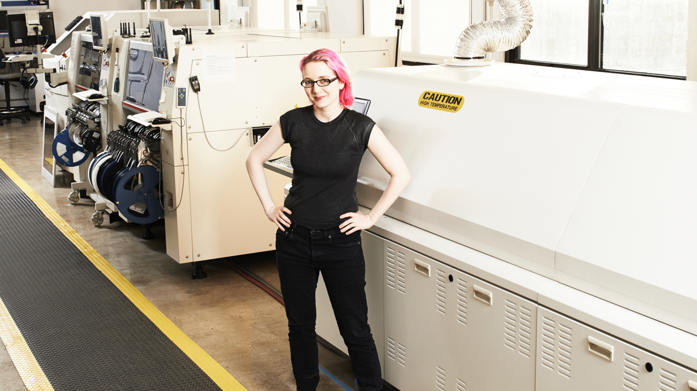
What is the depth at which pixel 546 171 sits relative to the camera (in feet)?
5.71

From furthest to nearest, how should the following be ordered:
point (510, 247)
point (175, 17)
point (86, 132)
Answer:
point (175, 17) → point (86, 132) → point (510, 247)

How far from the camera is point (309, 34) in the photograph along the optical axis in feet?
14.4

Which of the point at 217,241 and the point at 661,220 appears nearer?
the point at 661,220

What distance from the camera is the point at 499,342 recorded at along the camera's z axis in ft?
6.02

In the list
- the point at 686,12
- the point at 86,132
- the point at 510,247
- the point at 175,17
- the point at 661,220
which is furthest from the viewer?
the point at 175,17

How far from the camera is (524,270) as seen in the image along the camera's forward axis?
5.83 ft

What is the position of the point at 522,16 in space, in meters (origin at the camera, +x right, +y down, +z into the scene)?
(0.74, -0.76, 2.65)

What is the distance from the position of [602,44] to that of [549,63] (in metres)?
0.40

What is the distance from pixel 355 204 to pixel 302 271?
0.31m

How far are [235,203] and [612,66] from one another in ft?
7.84

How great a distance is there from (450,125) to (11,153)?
715 centimetres

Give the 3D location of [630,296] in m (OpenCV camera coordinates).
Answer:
(0.68, 0.24, 1.49)

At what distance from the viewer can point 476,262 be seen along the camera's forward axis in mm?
1876

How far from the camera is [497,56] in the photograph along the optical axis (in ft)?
13.4

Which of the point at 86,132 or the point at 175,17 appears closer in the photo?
the point at 86,132

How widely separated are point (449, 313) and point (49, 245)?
3571 millimetres

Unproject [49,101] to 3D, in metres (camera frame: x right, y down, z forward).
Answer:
(-3.09, -0.97, 6.42)

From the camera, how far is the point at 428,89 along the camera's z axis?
227cm

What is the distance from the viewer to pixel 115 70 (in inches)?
190

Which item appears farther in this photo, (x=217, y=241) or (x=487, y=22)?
(x=217, y=241)

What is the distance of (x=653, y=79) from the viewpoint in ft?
7.16

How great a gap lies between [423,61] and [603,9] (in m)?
1.67
